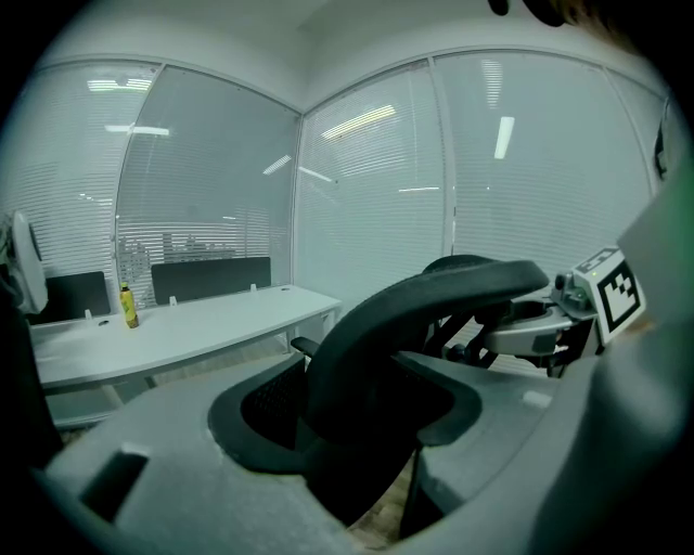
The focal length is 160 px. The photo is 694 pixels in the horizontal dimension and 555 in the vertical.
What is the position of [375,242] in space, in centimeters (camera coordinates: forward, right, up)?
(90.5, 15.5, 18.3)

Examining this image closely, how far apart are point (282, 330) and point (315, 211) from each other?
858mm

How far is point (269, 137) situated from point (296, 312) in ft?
4.529

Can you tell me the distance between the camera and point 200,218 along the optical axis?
0.783 meters

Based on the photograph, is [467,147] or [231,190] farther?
[231,190]

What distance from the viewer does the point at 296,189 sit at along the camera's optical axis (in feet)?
4.181

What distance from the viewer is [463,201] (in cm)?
62.3

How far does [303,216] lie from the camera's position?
1249mm

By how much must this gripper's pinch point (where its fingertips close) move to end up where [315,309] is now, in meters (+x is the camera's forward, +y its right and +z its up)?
(0.798, -0.197, -0.146)

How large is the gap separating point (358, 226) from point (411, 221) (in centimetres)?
31.9

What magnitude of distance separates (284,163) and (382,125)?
84.7cm

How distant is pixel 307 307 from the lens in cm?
92.9

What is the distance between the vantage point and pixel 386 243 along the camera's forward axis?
0.869 meters

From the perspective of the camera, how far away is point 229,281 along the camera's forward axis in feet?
3.180

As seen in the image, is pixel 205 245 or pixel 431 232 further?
pixel 205 245

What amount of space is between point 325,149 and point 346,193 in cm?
46.0

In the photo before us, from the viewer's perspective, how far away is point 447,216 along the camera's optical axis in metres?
0.676

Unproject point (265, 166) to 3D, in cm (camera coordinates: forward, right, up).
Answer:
(105.8, -64.7, 84.6)

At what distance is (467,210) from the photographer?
2.030 ft

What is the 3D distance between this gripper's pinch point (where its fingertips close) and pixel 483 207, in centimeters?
83.3

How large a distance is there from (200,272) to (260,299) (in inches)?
16.88

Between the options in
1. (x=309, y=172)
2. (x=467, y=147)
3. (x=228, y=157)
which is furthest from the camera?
(x=309, y=172)

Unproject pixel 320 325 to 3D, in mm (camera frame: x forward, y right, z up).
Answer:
(1185, -209, -384)

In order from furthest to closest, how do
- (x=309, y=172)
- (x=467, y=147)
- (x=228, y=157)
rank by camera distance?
(x=309, y=172), (x=228, y=157), (x=467, y=147)

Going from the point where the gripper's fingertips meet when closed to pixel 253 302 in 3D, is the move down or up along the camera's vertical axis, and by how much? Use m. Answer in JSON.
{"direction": "down", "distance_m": 0.120}

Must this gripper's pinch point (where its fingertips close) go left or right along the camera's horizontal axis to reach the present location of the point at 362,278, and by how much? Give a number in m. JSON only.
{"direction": "right", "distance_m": 0.079}
